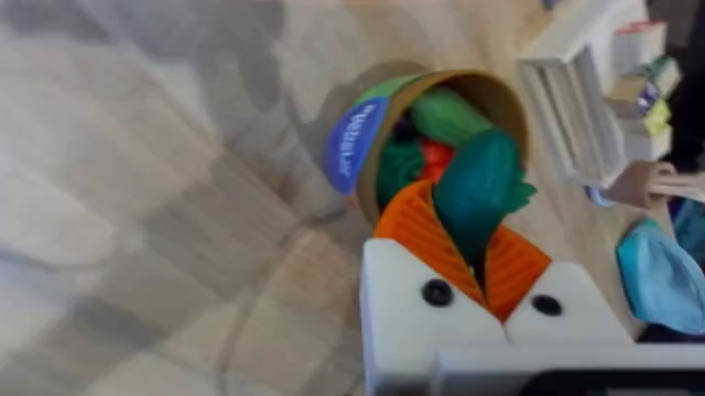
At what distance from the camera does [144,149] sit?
274mm

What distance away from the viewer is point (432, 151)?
0.314m

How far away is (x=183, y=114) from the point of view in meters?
0.279

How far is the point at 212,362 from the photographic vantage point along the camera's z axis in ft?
1.136

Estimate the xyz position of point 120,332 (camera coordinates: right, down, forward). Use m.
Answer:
(-0.173, 0.099, 0.304)

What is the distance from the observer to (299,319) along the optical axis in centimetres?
37.5

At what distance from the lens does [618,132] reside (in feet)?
1.398

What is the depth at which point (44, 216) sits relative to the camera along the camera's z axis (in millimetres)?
260

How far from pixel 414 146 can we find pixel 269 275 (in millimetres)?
166

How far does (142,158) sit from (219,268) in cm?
10.4

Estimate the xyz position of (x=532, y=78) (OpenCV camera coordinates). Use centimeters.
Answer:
(18.6, -12.5, 40.7)

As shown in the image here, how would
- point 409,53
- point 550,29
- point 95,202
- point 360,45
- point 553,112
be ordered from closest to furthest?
point 95,202
point 360,45
point 409,53
point 550,29
point 553,112

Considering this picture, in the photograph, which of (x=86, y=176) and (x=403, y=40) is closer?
(x=86, y=176)

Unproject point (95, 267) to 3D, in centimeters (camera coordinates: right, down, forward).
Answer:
(-17.9, 4.6, 28.2)

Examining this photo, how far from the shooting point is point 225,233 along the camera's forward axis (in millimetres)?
319

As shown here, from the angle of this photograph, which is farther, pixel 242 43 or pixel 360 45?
pixel 360 45

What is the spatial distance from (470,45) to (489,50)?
2.4cm

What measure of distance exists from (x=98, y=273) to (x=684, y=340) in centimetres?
87.6

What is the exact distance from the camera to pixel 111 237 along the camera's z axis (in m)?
0.281

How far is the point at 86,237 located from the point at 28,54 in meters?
0.117

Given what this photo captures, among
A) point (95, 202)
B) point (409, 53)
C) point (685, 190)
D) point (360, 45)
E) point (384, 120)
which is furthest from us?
point (685, 190)

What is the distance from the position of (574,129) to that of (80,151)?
462 millimetres

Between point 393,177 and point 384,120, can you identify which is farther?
point 393,177
